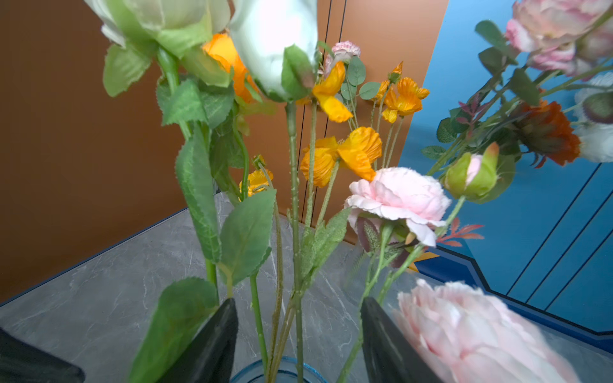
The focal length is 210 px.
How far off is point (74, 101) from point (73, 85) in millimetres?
30

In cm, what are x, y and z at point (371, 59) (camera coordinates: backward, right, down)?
(-49.7, 16.8, -27.3)

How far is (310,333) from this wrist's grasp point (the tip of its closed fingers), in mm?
383

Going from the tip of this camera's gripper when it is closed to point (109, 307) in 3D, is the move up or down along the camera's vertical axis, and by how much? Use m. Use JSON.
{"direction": "down", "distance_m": 0.169}

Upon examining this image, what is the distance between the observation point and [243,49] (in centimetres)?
10.2

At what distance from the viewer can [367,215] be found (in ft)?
0.541

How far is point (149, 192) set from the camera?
654mm

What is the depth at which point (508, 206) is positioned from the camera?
469mm

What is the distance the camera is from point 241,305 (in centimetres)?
44.4

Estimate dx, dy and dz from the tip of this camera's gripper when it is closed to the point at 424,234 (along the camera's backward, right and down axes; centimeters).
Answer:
(-3.7, 7.8, -2.2)

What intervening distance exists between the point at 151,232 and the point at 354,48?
0.665 metres

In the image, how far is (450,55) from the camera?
1.419 feet

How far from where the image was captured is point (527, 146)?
0.281 meters

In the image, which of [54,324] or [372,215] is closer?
[372,215]

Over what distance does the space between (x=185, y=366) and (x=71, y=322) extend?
1.724 feet

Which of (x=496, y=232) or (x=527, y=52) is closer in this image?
(x=527, y=52)

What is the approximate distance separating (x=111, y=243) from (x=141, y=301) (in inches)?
10.85

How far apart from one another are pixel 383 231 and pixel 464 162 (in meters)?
0.069

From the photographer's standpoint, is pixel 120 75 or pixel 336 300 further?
pixel 336 300

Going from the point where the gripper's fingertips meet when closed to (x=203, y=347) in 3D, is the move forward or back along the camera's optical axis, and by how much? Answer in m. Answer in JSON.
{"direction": "back", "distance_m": 0.027}

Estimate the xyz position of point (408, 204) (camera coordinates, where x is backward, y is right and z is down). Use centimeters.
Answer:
(-14.1, 7.2, 1.2)

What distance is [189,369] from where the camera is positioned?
6.0cm

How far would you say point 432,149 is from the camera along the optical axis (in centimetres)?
29.3

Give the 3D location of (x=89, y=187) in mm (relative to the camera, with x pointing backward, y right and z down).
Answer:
(-518, -506, 5)

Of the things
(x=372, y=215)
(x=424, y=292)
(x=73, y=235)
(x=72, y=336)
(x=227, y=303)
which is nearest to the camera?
(x=227, y=303)

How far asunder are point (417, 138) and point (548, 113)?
267mm

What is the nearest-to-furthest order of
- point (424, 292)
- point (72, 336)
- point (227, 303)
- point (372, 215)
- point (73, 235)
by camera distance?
point (227, 303) → point (424, 292) → point (372, 215) → point (72, 336) → point (73, 235)
